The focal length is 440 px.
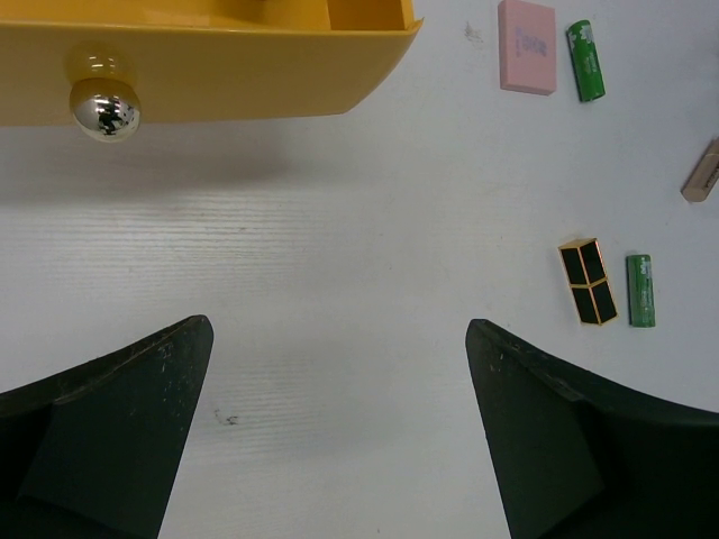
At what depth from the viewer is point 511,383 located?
4.28 inches

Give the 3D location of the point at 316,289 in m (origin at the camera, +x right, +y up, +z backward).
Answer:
(-0.028, -0.009, -0.316)

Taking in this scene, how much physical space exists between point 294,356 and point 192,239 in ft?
0.346

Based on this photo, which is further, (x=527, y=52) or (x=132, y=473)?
(x=527, y=52)

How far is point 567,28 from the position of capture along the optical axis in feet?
1.296

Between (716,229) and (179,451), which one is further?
(716,229)

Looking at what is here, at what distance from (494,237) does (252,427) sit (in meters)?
0.240

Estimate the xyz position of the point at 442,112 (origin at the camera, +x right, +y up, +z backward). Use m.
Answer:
(0.070, 0.131, -0.351)

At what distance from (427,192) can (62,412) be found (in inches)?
12.02

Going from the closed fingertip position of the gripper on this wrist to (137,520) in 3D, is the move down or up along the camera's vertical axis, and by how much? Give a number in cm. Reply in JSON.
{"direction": "down", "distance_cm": 4.0}

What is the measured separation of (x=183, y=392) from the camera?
5.03 inches

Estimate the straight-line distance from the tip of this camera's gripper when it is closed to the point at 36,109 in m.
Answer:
0.140

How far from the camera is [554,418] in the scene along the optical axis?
0.086 m

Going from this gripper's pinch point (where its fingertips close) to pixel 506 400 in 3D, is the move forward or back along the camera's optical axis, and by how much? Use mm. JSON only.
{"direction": "back", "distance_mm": 37}

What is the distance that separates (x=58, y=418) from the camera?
74mm

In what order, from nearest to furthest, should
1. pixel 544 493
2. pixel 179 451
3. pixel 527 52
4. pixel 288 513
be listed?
pixel 544 493 → pixel 179 451 → pixel 288 513 → pixel 527 52

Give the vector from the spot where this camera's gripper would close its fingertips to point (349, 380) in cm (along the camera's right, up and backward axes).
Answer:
(0.2, -5.9, -17.4)

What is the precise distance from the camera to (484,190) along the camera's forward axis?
36.3 cm

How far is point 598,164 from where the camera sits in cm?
40.4

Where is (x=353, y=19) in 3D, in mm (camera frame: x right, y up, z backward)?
(-1, 113, -192)

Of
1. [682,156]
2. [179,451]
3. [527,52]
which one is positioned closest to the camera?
[179,451]

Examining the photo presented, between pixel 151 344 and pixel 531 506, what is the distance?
0.329ft

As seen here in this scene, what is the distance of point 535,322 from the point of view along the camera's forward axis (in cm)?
37.8

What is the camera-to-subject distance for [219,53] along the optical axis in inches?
5.77

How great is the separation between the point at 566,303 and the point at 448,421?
5.96 inches

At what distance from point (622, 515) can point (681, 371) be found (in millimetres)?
470

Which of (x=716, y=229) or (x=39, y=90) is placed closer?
(x=39, y=90)
